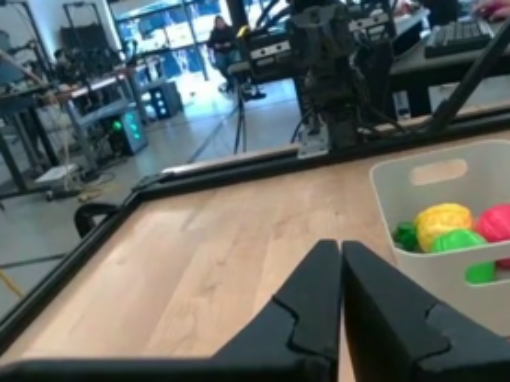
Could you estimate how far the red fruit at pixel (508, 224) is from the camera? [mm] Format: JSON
{"result_mm": 365}

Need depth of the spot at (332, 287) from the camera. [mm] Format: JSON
{"result_mm": 80}

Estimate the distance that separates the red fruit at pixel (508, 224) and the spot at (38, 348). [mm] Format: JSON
{"result_mm": 450}

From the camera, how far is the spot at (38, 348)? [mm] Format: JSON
{"result_mm": 478}

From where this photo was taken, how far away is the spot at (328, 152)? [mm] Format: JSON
{"result_mm": 744}

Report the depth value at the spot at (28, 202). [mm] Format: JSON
{"result_mm": 4429}

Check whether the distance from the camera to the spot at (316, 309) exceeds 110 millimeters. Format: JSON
{"result": false}

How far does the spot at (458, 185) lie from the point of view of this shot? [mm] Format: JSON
{"result_mm": 469}

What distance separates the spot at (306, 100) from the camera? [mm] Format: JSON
{"result_mm": 748}

